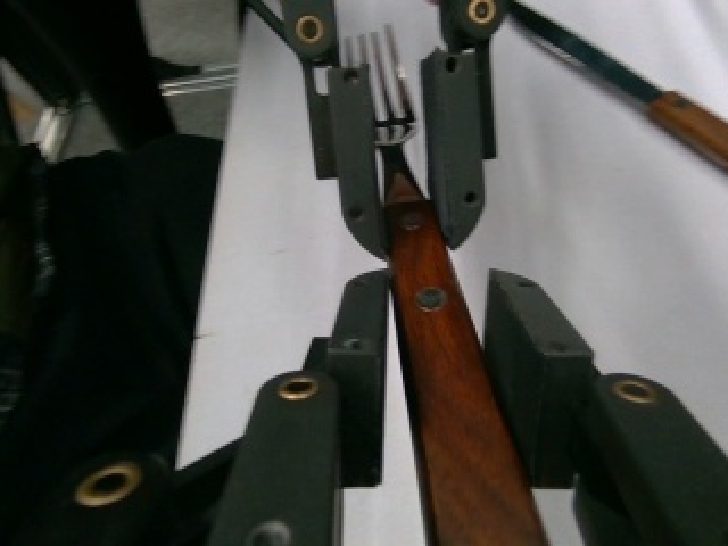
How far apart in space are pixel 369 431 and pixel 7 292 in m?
0.267

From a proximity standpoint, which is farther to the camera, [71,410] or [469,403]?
[71,410]

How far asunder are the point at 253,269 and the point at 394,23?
153 mm

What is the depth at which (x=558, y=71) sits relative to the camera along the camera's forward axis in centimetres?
22.2

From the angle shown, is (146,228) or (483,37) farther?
(146,228)

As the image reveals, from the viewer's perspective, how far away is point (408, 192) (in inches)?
4.39

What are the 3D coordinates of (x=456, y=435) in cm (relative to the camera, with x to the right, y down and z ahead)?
(1.3, 2.3, 6.9)

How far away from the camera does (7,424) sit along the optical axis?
0.823 ft

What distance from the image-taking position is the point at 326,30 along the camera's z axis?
10.3 cm

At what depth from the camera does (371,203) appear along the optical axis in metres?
0.109

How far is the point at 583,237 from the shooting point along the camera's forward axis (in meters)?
0.182

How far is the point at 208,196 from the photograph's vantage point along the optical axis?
308mm

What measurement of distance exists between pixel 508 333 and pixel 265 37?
0.806 ft

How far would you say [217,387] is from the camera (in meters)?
0.178

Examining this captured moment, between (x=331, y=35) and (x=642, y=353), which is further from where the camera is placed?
(x=642, y=353)

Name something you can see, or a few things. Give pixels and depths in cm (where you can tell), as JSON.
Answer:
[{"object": "metal tines", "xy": [378, 69]}, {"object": "fork", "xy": [453, 399], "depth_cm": 7.4}]

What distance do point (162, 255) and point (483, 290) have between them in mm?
202

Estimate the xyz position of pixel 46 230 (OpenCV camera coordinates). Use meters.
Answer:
(-0.184, -0.025, 0.295)
